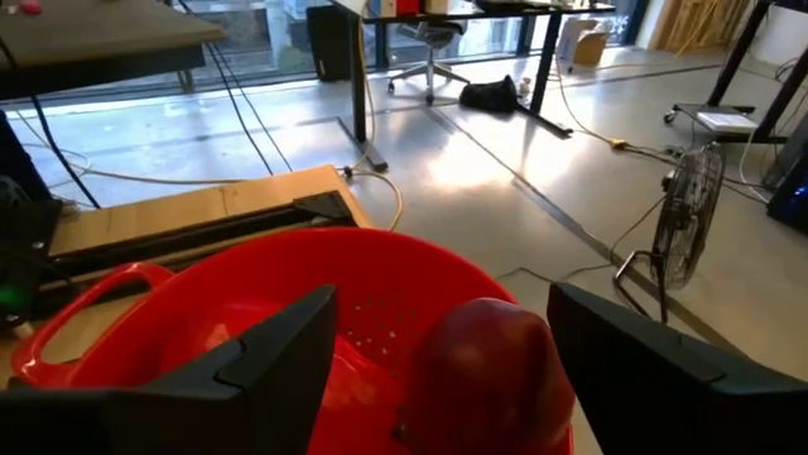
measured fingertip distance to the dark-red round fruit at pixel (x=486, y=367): 0.020 m
